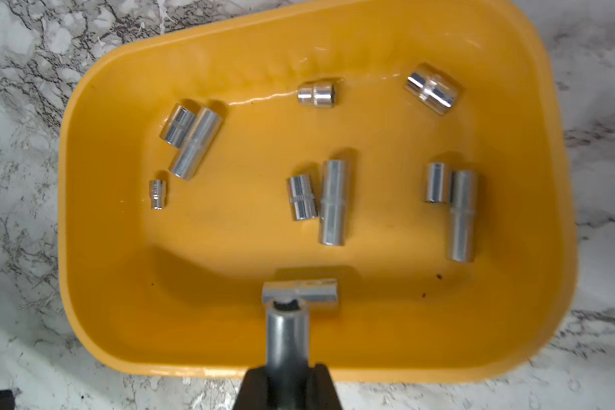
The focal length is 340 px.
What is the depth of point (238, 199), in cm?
23.2
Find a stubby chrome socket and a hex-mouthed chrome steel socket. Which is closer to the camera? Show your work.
Stubby chrome socket: at (429, 85), depth ≈ 19.5 cm
Hex-mouthed chrome steel socket: at (208, 120), depth ≈ 22.6 cm
Depths: 19.5 < 22.6
Closer: stubby chrome socket
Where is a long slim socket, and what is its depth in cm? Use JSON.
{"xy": [335, 166], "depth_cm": 20.3}
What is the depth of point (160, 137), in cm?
23.0
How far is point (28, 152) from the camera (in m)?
0.28
